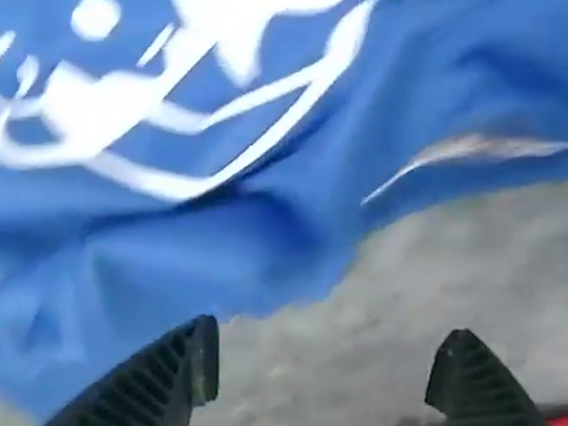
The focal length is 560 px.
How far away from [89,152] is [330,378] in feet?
0.40

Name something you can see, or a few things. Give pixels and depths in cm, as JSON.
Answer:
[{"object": "blue shirt", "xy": [224, 195], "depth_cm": 18.6}]

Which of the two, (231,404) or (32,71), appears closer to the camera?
(32,71)

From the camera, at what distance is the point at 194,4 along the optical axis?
0.16 metres

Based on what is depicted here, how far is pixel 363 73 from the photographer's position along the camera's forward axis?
0.17m

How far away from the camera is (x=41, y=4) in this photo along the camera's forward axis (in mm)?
162

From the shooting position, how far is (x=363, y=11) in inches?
6.45

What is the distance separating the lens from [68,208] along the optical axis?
0.607 feet

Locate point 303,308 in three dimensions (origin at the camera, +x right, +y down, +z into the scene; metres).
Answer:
(0.007, 0.035, 0.203)

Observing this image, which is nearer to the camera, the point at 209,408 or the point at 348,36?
the point at 348,36

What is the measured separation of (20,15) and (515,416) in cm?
16.2

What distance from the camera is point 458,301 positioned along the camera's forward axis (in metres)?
0.20

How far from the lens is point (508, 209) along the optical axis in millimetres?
188

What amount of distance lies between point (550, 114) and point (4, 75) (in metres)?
0.17

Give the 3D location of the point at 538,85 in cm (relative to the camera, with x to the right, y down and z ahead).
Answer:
(7.5, -3.7, 17.4)

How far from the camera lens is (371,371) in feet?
0.71
